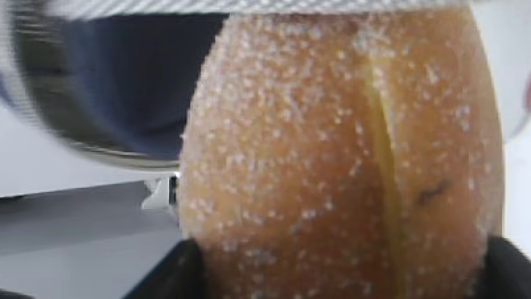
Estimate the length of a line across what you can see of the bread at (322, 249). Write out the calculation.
Actual size ≈ 4.6 cm
Opposite edges: (205, 253), (485, 244)
Size in pixels = sqrt((485 - 205)^2 + (253 - 244)^2) = 280 px
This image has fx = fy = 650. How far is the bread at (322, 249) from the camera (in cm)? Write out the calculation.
Depth = focal length * actual size / size in pixels = 650 * 4.6 / 280 = 10.7 cm
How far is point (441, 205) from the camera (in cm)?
10.1
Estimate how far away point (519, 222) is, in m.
0.28
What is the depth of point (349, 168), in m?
0.10
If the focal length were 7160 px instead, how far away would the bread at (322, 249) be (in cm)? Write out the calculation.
Depth = focal length * actual size / size in pixels = 7160 * 4.6 / 280 = 117.6 cm
